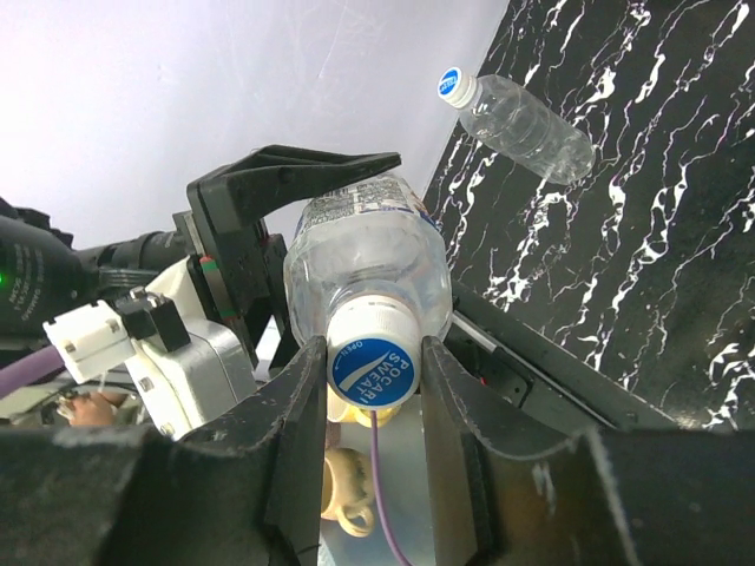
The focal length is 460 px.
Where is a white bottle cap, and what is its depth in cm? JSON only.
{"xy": [373, 329], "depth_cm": 13.2}
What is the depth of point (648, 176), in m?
0.47
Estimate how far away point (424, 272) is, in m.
0.17
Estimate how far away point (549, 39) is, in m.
0.62
